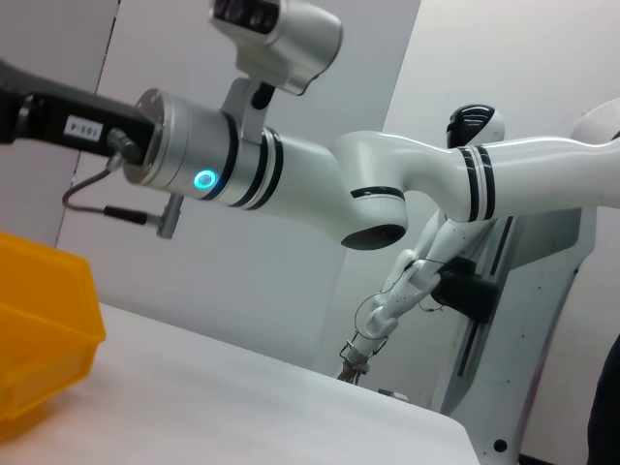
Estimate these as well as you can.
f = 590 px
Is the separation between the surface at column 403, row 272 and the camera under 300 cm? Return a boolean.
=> true
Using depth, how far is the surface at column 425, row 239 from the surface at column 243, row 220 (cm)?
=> 143.5 cm
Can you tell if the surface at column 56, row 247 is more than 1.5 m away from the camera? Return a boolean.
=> false
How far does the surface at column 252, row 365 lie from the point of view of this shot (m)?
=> 0.746 m
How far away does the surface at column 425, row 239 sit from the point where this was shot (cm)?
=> 216.8 cm
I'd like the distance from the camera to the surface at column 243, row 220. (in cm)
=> 83.6 cm
